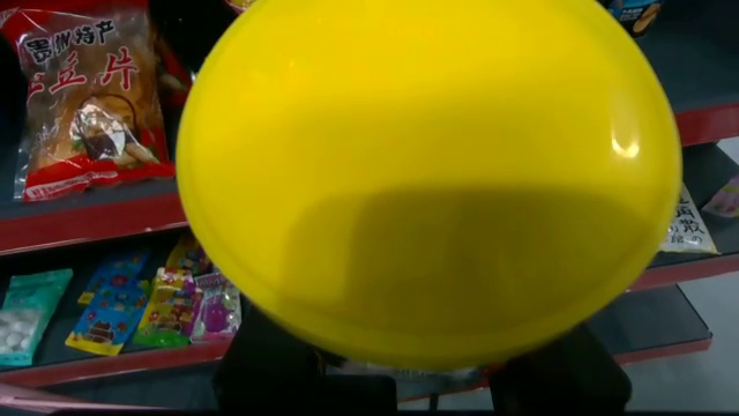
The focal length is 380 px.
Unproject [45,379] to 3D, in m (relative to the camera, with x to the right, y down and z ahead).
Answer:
(-0.642, 0.331, 0.728)

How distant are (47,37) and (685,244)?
42.35 inches

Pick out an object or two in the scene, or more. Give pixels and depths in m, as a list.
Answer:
- red snack bag [82,94]: 0.408 m

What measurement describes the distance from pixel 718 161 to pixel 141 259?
1279mm

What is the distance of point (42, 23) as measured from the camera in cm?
43.1

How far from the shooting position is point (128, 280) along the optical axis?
32.18 inches

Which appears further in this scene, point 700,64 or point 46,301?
point 46,301

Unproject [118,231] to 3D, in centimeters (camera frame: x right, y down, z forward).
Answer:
(-27.9, 2.2, 41.0)

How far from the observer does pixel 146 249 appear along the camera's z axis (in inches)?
34.48

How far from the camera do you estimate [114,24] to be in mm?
433

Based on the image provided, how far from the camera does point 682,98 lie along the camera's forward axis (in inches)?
16.16

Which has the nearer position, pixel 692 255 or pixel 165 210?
pixel 165 210

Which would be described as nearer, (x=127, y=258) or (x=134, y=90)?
(x=134, y=90)

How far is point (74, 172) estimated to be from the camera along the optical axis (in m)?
0.409

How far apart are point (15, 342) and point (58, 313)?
0.078 meters

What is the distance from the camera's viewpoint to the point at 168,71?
20.02 inches

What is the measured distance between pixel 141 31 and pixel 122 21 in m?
0.020

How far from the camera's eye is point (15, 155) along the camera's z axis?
48.2 cm
